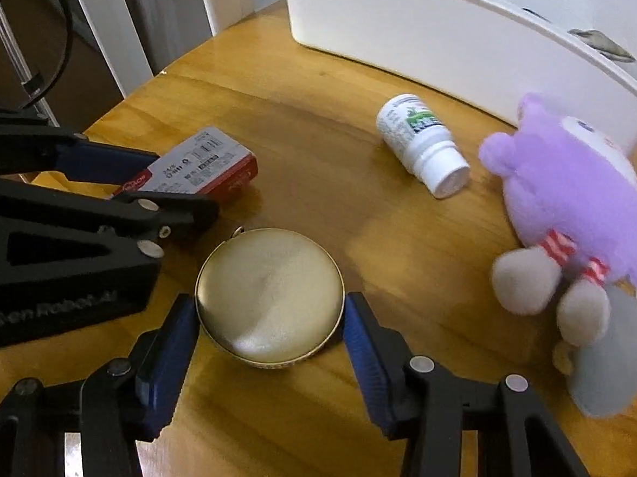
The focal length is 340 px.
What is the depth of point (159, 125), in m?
0.21
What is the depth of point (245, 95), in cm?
22.5
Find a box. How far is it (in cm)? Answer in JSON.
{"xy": [201, 168], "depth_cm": 15.8}
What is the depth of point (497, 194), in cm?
15.7
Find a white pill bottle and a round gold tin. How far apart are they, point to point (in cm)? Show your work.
White pill bottle: pixel (423, 143), depth: about 15.0 cm
Round gold tin: pixel (269, 297), depth: about 11.8 cm
Gap in the image plane: about 9.9 cm
Depth gap = 15.0 - 11.8 = 3.2 cm
Distance = sqrt(gap in the image plane^2 + depth gap^2) = sqrt(9.9^2 + 3.2^2) = 10.4 cm
